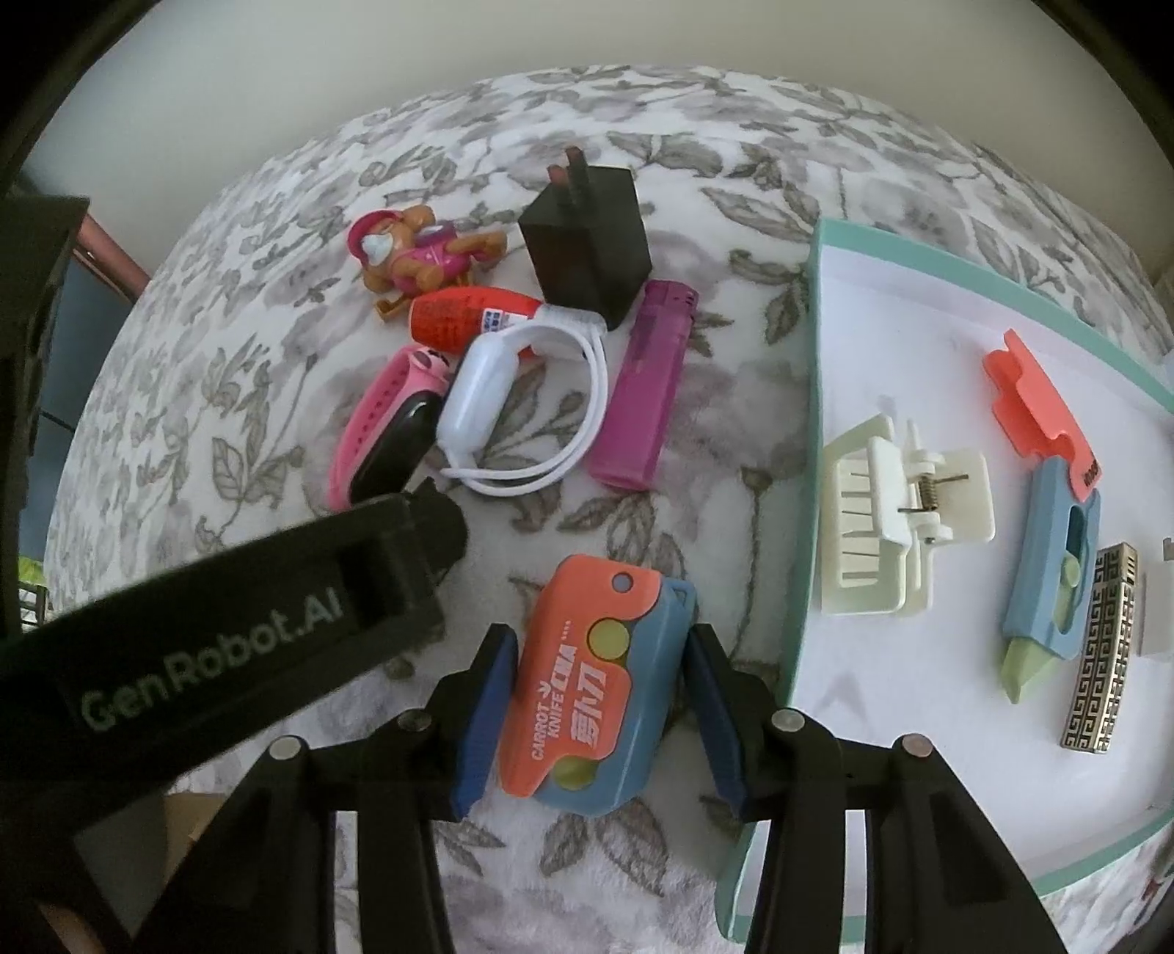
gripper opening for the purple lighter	0.7 inches.
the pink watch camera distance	4.9 inches.
